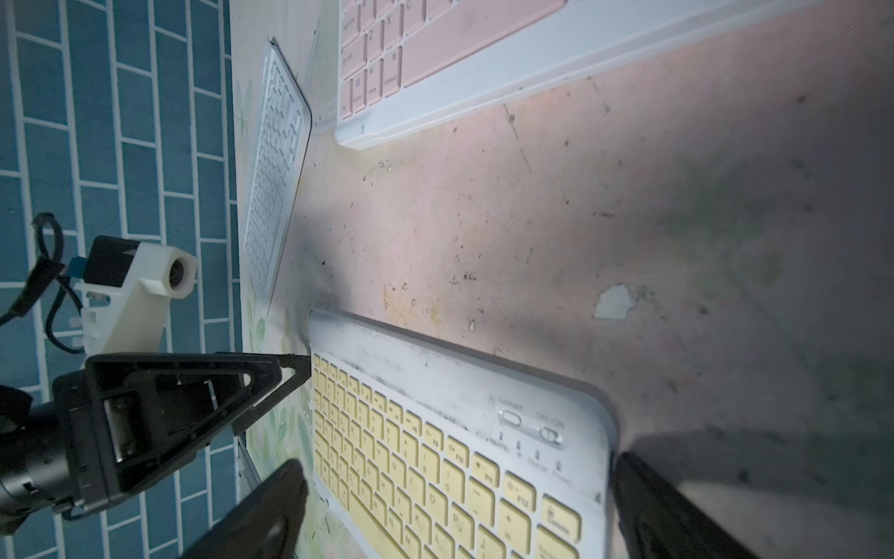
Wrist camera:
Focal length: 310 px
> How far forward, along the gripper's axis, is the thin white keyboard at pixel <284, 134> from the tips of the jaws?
around 0.276 m
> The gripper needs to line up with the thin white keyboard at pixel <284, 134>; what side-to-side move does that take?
0.167 m to the left
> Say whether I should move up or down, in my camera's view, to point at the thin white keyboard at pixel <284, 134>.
up
